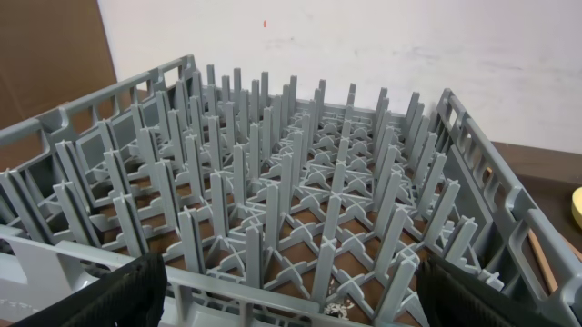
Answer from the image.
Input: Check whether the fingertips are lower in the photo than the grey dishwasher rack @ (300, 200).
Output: yes
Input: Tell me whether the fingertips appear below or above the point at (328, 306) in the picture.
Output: above
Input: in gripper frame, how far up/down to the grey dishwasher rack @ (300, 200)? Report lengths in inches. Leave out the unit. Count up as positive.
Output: -5.1
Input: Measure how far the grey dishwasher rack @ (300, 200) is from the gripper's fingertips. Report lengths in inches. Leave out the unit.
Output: 10.7
